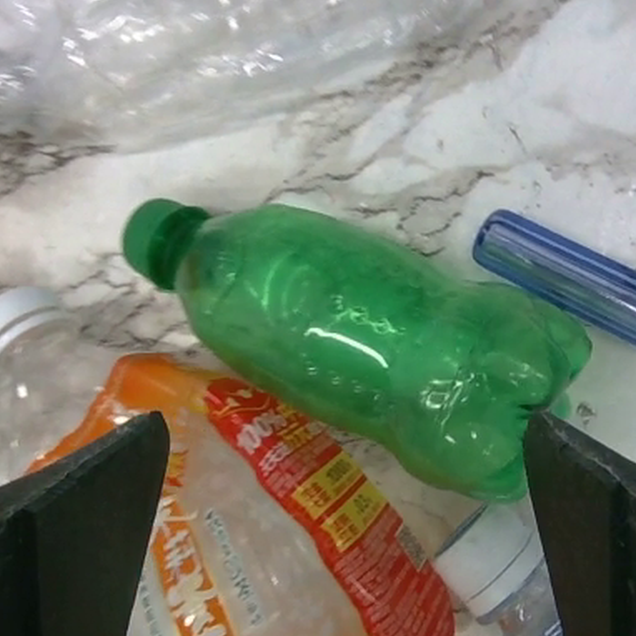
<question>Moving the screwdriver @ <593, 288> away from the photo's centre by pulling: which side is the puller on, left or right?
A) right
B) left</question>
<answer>A</answer>
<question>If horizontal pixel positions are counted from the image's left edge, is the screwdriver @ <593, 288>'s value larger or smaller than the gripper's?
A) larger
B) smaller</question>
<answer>A</answer>
